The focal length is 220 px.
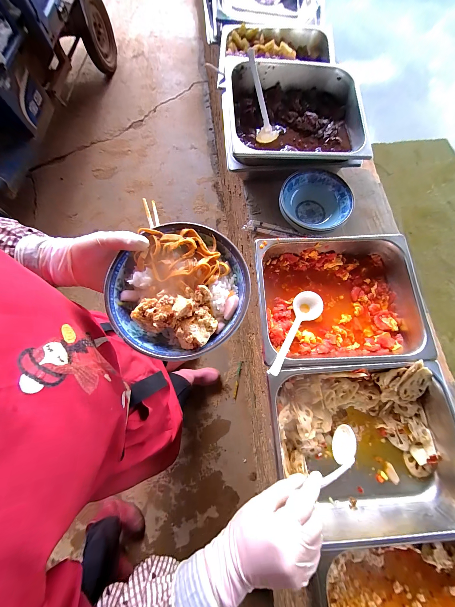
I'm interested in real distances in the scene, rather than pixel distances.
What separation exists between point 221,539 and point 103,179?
208.3 cm

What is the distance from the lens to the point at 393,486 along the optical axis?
40.9 centimetres

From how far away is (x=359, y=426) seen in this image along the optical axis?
0.431 metres

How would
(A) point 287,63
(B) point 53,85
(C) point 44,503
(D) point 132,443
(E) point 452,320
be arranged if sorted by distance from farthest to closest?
(B) point 53,85 > (E) point 452,320 > (A) point 287,63 > (D) point 132,443 > (C) point 44,503

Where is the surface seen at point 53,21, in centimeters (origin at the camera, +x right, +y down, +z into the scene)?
(-118.6, -192.3, 150.9)

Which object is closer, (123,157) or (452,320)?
(452,320)

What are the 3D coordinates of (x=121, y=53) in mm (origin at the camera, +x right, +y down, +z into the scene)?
(-894, -2108, 1870)

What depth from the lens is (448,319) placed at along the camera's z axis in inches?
43.87

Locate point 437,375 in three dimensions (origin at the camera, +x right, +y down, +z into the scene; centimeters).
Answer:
(38.0, 13.0, 40.0)

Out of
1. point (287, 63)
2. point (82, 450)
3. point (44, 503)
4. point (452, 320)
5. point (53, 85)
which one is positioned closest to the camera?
point (44, 503)

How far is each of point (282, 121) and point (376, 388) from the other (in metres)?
0.673

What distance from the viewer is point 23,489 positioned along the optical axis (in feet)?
0.496

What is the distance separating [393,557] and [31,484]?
0.568 meters

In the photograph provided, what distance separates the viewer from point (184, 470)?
47.39 inches

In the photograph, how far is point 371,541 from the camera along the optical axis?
1.095 ft

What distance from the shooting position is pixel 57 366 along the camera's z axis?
196 mm

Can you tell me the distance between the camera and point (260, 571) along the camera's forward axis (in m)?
0.234

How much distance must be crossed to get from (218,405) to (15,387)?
121.4 centimetres

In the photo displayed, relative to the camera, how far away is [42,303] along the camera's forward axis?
216mm

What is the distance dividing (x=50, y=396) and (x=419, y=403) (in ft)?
1.909

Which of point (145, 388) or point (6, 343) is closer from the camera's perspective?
point (6, 343)

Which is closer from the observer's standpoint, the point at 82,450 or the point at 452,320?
the point at 82,450

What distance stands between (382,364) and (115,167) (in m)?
2.055
